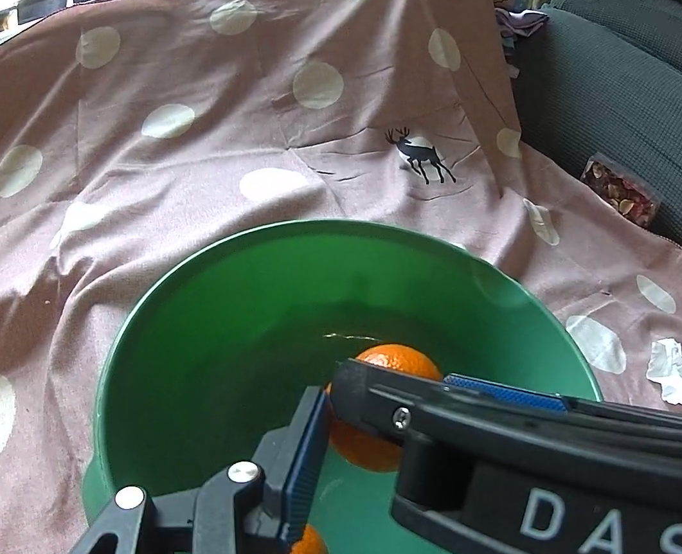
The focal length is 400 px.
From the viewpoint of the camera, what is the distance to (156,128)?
1.320ft

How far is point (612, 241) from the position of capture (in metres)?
0.440

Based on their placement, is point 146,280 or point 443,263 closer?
point 443,263

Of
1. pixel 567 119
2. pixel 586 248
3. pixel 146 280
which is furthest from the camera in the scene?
pixel 567 119

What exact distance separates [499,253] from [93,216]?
0.352 meters

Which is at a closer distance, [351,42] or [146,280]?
[146,280]

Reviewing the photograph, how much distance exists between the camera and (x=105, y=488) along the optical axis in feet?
0.307

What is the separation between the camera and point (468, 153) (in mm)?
479

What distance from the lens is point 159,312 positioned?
0.160m

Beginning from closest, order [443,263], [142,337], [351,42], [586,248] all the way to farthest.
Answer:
1. [142,337]
2. [443,263]
3. [586,248]
4. [351,42]

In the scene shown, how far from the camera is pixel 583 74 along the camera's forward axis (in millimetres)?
518

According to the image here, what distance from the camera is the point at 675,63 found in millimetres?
452

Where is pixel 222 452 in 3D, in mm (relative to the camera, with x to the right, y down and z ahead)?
(-61, 85, 176)

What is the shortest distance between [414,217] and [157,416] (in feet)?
0.955

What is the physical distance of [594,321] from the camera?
1.003ft

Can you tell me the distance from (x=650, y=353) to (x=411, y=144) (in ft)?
1.181

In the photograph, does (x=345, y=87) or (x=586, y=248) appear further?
(x=345, y=87)

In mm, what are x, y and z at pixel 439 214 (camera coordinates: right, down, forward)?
(100, -65, 393)

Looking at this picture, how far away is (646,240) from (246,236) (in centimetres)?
50.4

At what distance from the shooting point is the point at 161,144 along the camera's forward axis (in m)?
0.393

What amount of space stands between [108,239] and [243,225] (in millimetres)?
113

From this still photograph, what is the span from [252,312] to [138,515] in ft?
0.493

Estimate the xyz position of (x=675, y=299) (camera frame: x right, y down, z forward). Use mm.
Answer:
(431, 23, 376)
